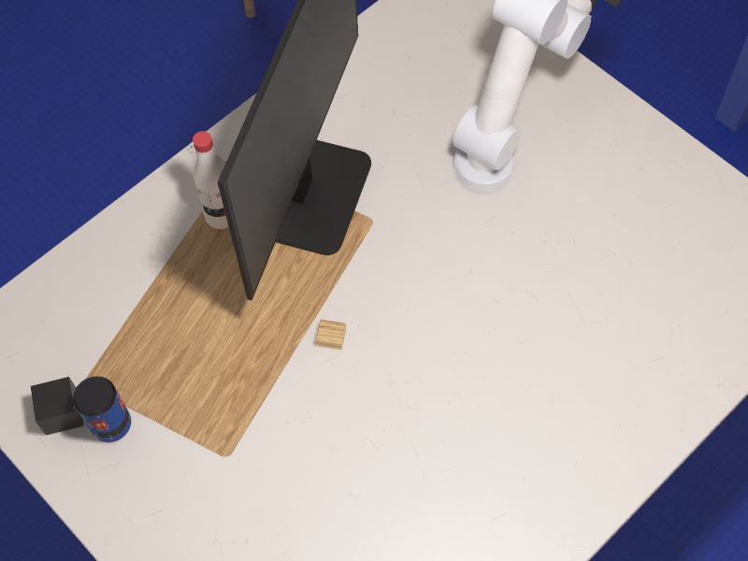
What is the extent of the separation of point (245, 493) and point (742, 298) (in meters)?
0.884

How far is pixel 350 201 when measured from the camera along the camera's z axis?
81.95 inches

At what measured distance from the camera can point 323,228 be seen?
2057 mm

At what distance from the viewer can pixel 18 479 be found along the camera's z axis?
2.750 metres

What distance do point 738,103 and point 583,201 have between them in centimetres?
118.0

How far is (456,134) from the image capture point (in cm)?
201.8

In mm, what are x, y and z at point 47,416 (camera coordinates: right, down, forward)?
(-510, 212, 1850)

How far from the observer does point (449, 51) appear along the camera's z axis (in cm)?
224.7

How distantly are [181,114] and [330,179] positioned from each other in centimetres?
123.7

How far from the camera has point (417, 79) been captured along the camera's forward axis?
2219 mm

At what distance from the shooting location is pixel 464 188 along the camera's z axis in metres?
2.103

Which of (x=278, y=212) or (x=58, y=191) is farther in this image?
(x=58, y=191)

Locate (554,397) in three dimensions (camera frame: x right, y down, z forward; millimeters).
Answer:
(292, 189, 1913)

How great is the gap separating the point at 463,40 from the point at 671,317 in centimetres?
67.5

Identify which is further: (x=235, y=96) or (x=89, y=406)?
(x=235, y=96)

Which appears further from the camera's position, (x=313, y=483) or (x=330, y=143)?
(x=330, y=143)

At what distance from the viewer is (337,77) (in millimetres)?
2045
